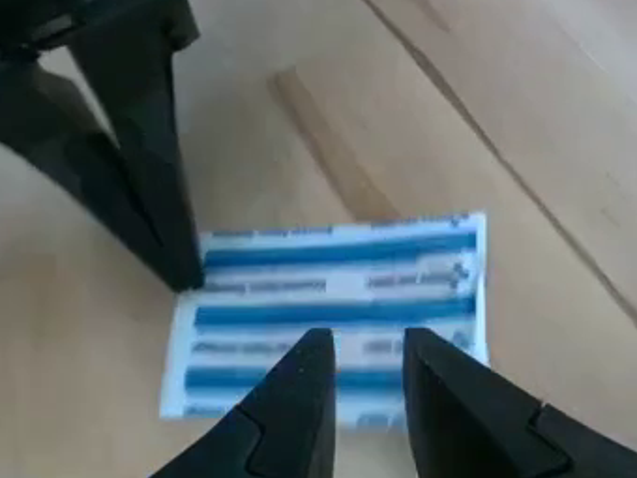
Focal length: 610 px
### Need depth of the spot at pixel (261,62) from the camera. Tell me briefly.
Estimated at 21.2 centimetres.

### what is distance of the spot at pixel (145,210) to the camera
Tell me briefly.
Approximately 16.6 centimetres.

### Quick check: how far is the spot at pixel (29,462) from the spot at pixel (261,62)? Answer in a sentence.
They're about 14.4 centimetres apart.

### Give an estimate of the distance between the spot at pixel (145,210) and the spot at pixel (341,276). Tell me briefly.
5.6 centimetres or so.

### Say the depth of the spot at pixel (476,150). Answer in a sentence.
Its depth is about 17.6 centimetres.

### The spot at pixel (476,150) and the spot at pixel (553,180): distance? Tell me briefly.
Somewhere around 2.3 centimetres.

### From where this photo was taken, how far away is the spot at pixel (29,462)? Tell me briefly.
Roughly 17.2 centimetres from the viewpoint.

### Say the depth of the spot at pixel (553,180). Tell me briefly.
About 16.6 centimetres from the camera.

